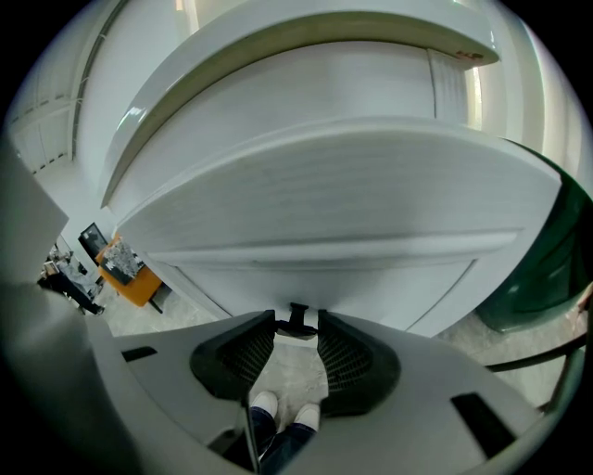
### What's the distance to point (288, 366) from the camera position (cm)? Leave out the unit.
42.4

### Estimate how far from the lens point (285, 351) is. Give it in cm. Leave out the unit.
47.2

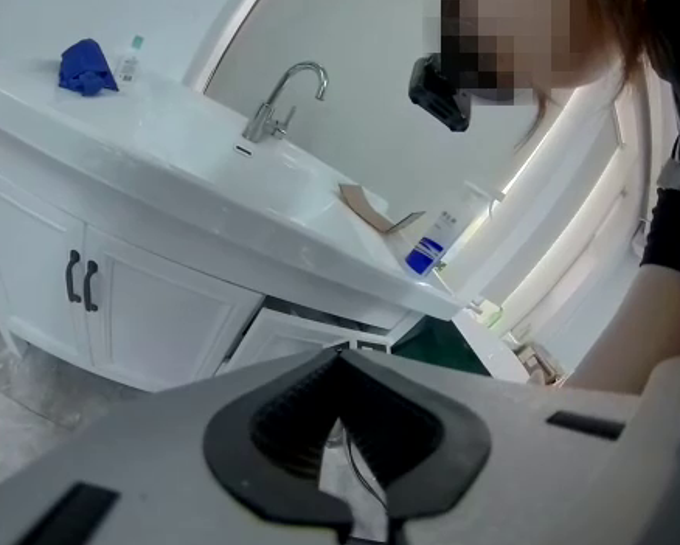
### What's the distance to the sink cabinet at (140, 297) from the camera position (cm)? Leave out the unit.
32.3

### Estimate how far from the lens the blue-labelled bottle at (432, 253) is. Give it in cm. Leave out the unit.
45.8

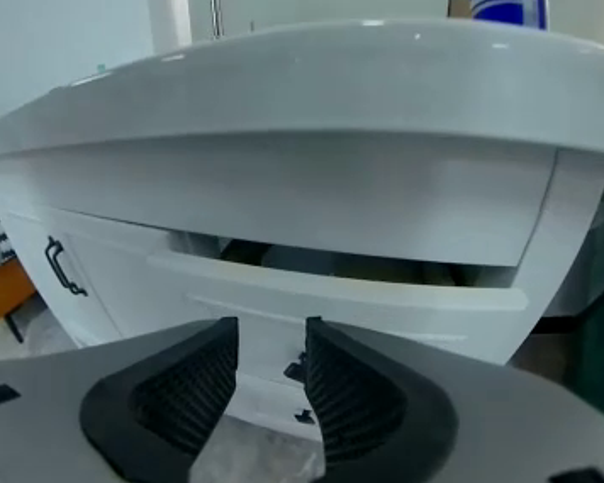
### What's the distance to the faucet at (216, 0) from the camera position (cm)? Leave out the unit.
37.2

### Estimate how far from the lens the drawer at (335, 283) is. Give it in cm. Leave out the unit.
18.2

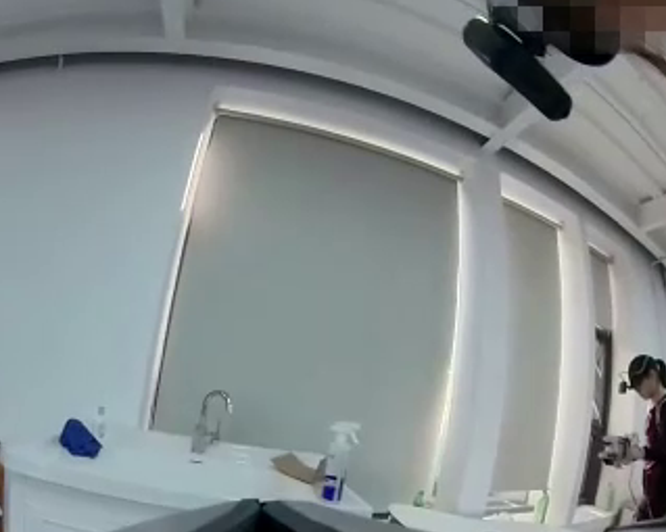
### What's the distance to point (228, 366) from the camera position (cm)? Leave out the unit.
131.5

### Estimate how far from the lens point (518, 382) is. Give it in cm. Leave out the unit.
189.8

